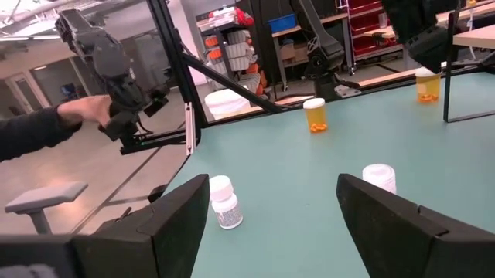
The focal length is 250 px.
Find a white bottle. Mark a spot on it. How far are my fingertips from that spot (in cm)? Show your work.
Where the fingertips would meet: at (273, 182), depth: about 10.9 cm
White bottle: at (222, 196), depth: about 32.1 cm
Ahead = object depth - fingertip depth = 32.1 - 10.9 = 21.2 cm
Right of the fingertips: about -4.4 cm
Down from the fingertips: about 5.4 cm
Total distance = sqrt(ahead^2 + right^2 + down^2) = sqrt(21.2^2 + (-4.4)^2 + 5.4^2) = 22.3 cm
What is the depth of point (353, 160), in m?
0.41
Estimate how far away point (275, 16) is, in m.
3.56
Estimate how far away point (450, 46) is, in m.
0.38
